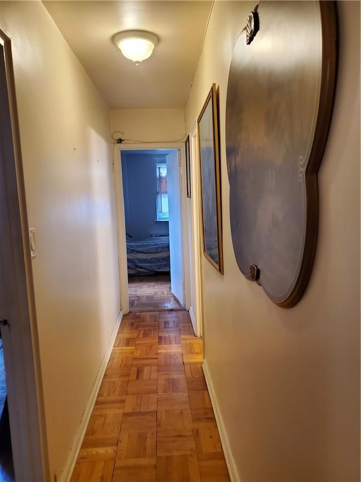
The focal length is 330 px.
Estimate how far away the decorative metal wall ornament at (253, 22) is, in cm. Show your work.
Endpoints: (258, 4), (247, 45)
True size ≈ 11.1 cm
Apparent size = sqrt((258 - 247)^2 + (45 - 4)^2) = 42 px
Depth = focal length * true size / apparent size = 330 * 11.1 / 42 = 87.2 cm
